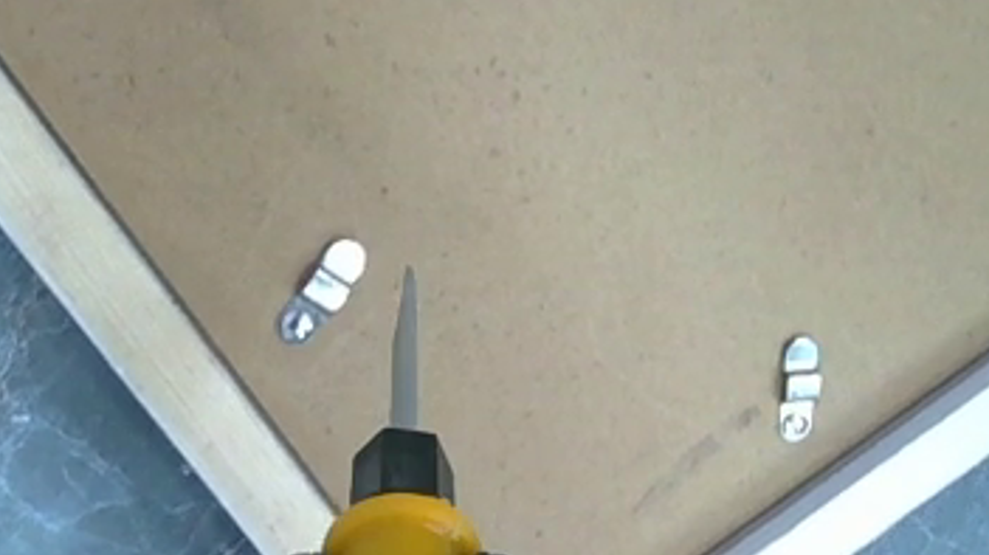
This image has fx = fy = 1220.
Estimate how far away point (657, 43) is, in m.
0.233
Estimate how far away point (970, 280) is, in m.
0.264
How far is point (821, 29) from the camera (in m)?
0.240
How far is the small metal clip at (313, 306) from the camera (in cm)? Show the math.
True size ≈ 2.3 cm
Endpoints: (287, 343), (357, 244)
Size in the image = √((357 - 287)² + (343 - 244)²) = 121 px
Distance = focal length · true size / size in the image = 1220 · 2.3 / 121 = 23.2 cm
